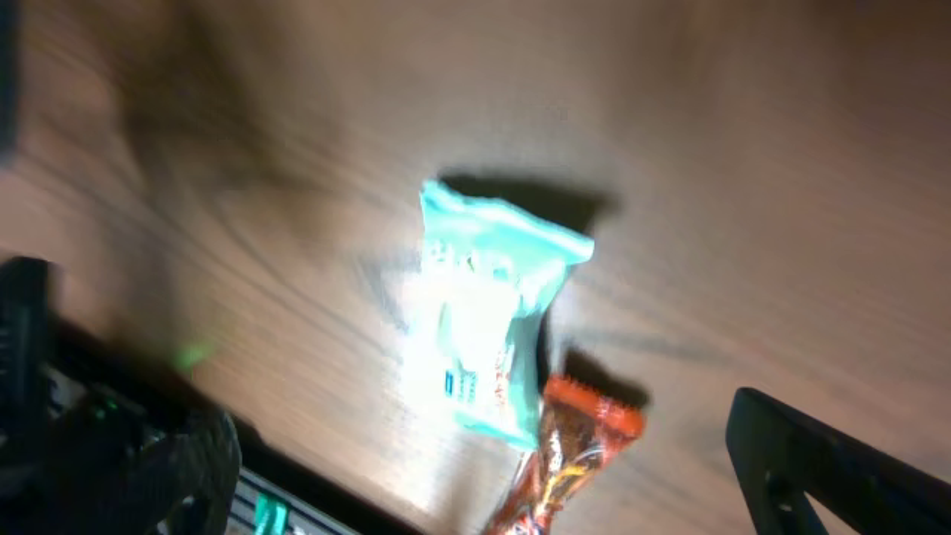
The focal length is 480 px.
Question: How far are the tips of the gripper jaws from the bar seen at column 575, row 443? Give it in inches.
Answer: roughly 6 in

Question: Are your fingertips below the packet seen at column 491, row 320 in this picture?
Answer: Yes.

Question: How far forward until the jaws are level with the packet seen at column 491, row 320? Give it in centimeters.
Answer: Approximately 11 cm.

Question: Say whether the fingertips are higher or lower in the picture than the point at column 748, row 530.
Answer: Higher.

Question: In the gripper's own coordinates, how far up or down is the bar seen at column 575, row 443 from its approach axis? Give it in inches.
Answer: Down 4 in.

